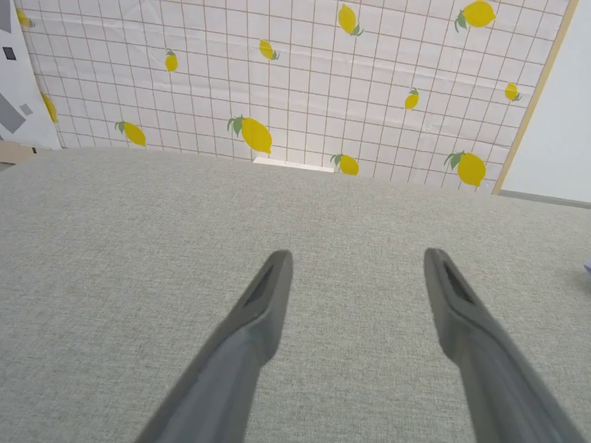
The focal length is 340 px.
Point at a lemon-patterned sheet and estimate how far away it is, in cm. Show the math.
Pixel: (293, 76)
Edges: (49, 96), (538, 96)
Size in pixels = 538 - 49 = 489 px
Actual size ≈ 121.2 cm
Depth = focal length · actual size / size in pixels = 340 · 121.2 / 489 = 84.3 cm
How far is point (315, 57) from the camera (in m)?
0.761
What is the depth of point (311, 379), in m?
0.181
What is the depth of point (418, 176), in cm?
90.3
